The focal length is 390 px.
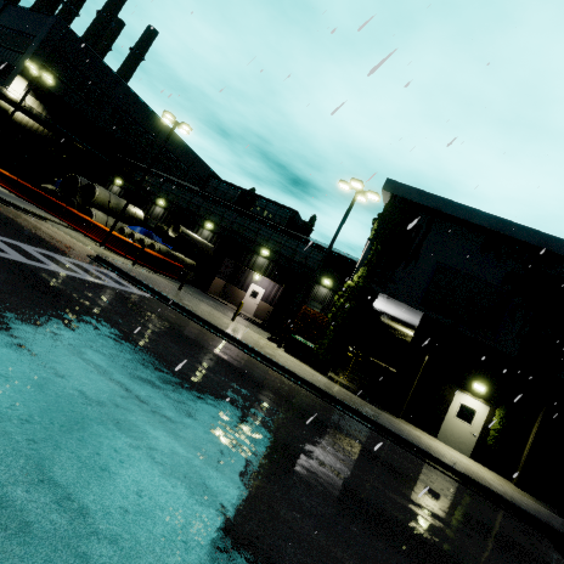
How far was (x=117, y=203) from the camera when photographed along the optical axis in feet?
106

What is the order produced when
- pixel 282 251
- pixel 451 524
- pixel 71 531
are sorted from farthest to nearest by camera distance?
pixel 282 251, pixel 451 524, pixel 71 531

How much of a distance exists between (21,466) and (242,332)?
15.8m

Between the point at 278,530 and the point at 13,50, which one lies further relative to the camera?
the point at 13,50

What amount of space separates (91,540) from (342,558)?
3.26m

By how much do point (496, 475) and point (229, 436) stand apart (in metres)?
14.7

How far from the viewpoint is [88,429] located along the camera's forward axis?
5309 mm

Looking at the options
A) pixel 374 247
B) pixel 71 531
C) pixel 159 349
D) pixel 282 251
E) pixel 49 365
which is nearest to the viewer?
pixel 71 531

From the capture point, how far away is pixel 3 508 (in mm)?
3564

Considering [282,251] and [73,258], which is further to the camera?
[282,251]

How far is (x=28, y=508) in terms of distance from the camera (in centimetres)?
369

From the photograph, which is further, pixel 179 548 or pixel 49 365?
pixel 49 365

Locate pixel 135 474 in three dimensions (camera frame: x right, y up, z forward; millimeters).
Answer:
(-1701, -2227, 4907)

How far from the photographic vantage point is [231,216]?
114ft

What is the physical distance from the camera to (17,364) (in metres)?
6.02

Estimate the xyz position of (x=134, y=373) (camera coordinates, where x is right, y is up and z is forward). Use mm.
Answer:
(-2858, -1743, 7970)

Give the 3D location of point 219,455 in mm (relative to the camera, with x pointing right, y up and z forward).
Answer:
(-961, -2678, 6459)

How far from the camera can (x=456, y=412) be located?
18091mm

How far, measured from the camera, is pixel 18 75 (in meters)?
32.7

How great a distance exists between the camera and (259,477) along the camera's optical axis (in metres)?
6.43

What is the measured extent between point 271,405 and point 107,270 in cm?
1216

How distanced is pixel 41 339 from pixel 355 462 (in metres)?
7.25

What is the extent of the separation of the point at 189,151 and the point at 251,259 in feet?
92.3
